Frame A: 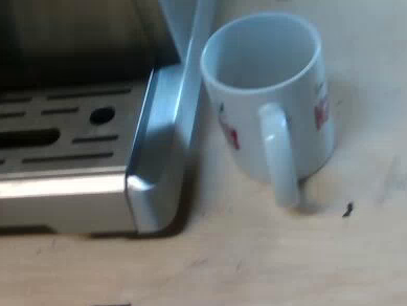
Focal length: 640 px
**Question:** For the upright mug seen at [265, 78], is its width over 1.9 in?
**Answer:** Yep

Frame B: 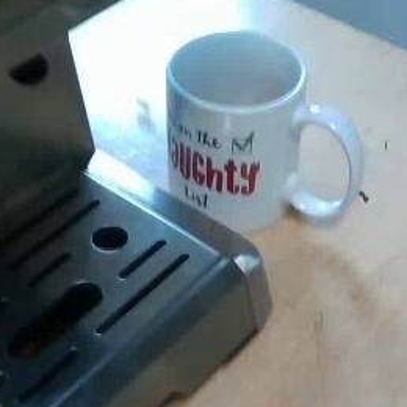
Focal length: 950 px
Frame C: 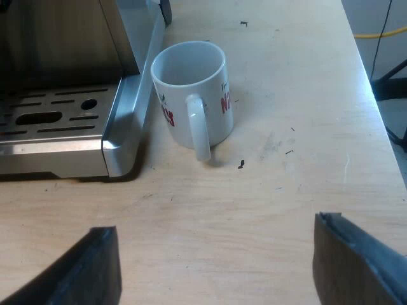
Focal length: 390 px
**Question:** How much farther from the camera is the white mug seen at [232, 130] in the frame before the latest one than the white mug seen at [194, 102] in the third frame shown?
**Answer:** 5.0 in

